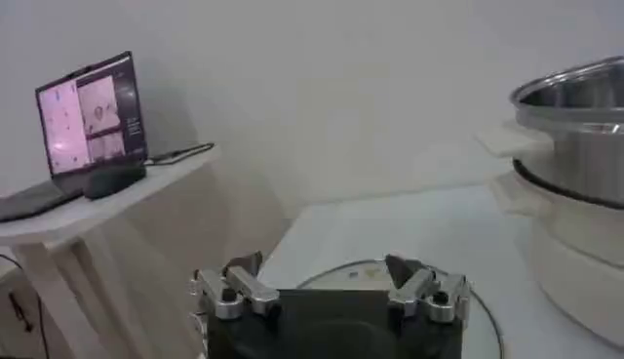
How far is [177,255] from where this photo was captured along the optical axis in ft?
3.460

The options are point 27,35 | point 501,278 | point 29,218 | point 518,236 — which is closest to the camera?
point 501,278

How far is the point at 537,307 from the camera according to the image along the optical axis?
34.8 centimetres

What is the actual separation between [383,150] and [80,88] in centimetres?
78.0

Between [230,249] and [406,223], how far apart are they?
57.6cm

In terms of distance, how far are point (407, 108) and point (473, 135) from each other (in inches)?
5.47

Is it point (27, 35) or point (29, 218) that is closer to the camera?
point (29, 218)

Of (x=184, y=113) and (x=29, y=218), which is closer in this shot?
(x=29, y=218)

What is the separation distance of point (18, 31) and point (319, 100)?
966 mm

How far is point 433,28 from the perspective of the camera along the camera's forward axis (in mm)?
587

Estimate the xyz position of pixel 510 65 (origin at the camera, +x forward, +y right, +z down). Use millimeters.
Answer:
(570, 358, -204)

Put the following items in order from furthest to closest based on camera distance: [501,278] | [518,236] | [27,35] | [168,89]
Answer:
[27,35] > [168,89] > [518,236] > [501,278]

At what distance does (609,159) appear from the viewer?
0.222 m

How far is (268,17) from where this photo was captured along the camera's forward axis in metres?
0.681

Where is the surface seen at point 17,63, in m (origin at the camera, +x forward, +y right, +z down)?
(1.010, -0.923, -0.366)

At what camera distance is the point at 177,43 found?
780 millimetres

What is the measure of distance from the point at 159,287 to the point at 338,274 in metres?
0.912

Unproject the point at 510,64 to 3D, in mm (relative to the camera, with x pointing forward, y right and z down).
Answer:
(569, 357, -205)

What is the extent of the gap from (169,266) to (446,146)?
948mm

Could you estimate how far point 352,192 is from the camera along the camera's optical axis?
767mm

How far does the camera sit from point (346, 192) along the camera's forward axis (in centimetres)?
77.2

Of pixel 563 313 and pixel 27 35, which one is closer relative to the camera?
pixel 563 313

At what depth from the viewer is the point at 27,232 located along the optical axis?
0.432 metres
